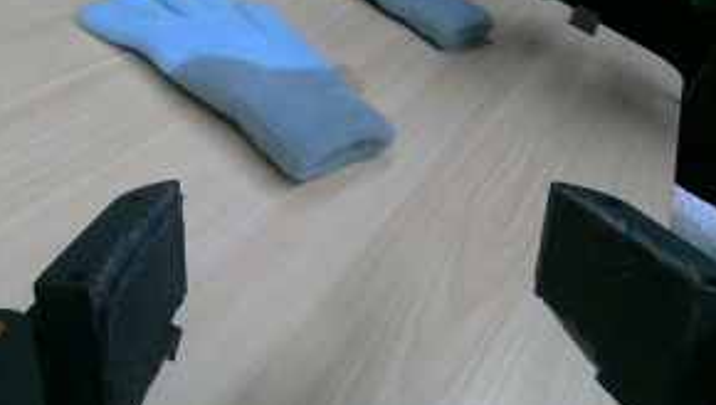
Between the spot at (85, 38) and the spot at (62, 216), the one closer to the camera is the spot at (62, 216).
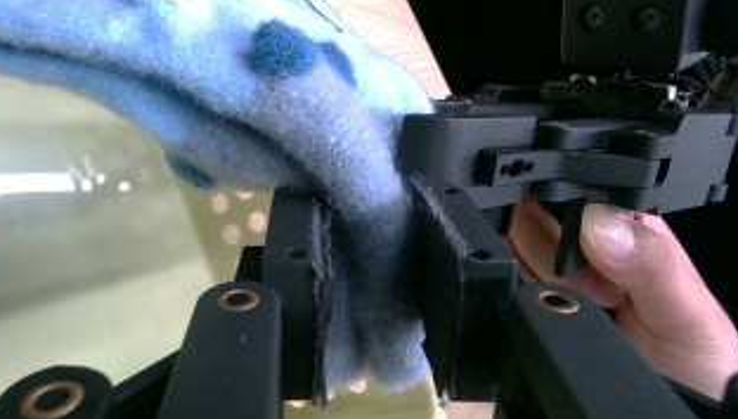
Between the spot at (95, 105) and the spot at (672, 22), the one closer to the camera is the spot at (672, 22).
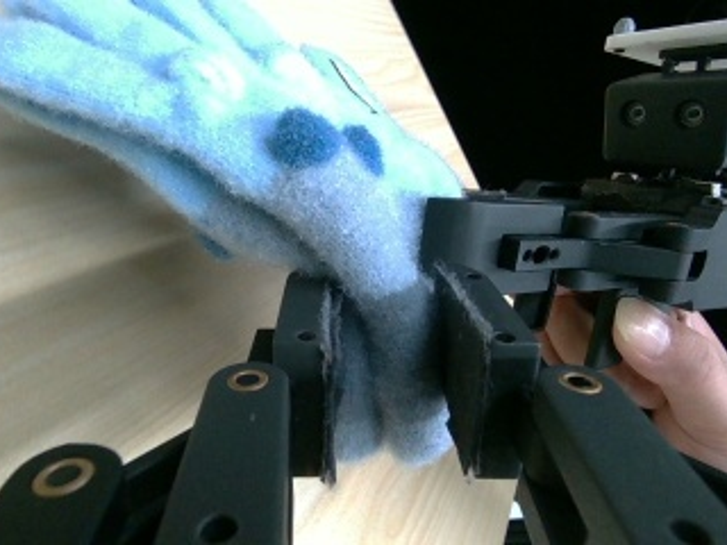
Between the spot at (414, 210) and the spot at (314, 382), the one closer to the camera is the spot at (314, 382).
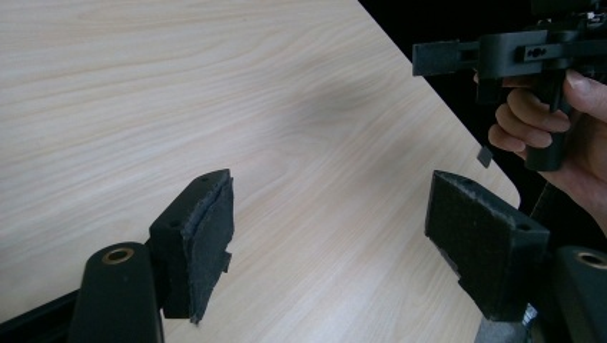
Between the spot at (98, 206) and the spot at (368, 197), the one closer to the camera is the spot at (98, 206).
